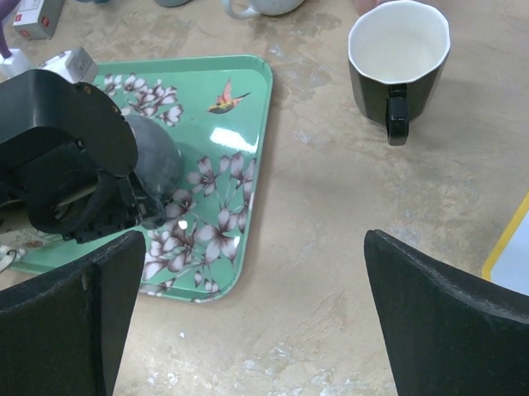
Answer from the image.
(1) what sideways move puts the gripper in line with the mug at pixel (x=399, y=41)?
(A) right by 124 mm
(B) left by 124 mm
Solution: A
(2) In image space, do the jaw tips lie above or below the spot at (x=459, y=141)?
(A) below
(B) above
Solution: A
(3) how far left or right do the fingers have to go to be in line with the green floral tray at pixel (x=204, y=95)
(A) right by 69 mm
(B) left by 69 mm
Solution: B
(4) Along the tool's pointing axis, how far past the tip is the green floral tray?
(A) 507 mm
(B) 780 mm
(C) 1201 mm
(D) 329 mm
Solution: D
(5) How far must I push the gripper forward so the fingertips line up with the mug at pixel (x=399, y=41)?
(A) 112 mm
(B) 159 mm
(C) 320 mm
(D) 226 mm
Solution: D
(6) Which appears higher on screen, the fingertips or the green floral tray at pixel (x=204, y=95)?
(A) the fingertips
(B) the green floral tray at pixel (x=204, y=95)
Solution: B
